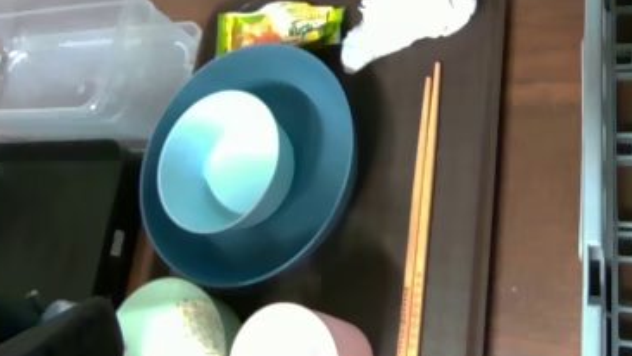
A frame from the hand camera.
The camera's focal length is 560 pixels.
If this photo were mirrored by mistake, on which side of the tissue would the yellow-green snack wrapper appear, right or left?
right
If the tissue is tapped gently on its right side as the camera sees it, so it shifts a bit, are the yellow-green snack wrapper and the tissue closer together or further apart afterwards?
closer together
